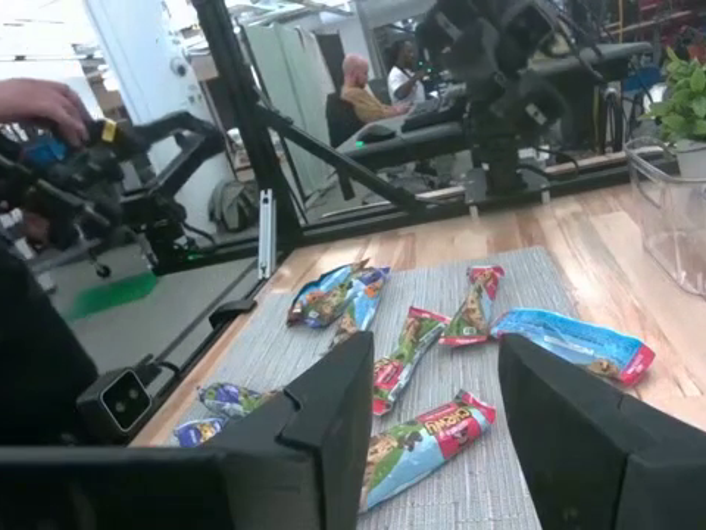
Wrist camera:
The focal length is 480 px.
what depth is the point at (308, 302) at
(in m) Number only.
0.535
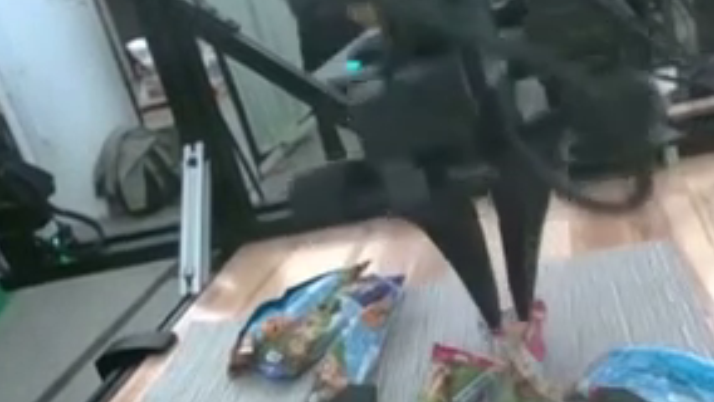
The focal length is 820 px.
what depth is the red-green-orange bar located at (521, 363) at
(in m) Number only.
0.410
